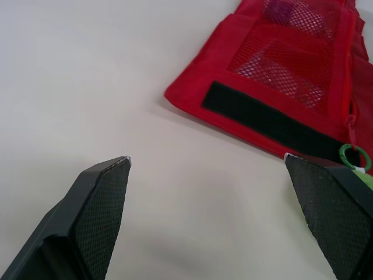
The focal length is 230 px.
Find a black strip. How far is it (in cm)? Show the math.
Pixel: (262, 119)
Edges: (206, 92), (337, 154)
Apparent size = sqrt((337 - 206)^2 + (154 - 92)^2) = 145 px
Physical size ≈ 10.4 cm
Distance from the camera = focal length * physical size / apparent size = 230 * 10.4 / 145 = 16.5 cm
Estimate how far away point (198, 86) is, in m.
0.17
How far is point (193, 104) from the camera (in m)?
0.16
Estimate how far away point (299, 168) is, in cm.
9.0
